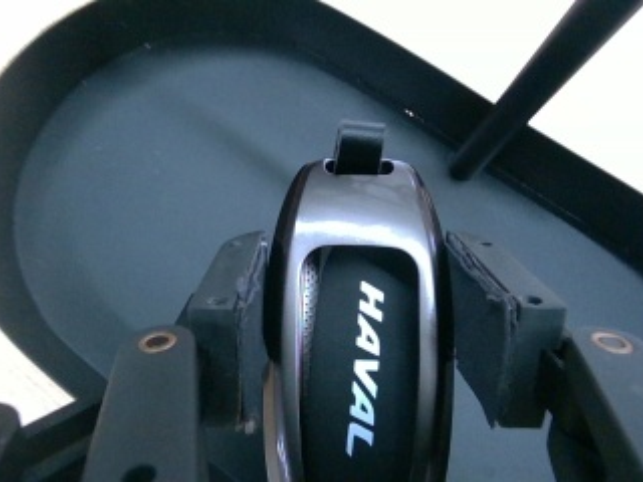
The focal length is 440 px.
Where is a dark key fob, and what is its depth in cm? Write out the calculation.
Location: (356, 322)
Endpoints: (266, 302), (447, 302)
Span in pixels = 447 − 266 = 181 px
Actual span ≈ 3.6 cm
Depth = focal length × actual span ÷ span in pixels = 440 × 3.6 ÷ 181 = 8.8 cm
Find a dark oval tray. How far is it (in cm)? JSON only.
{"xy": [163, 107], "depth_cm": 17.8}
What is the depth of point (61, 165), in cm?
16.8
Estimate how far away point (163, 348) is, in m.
0.066
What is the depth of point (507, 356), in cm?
7.0
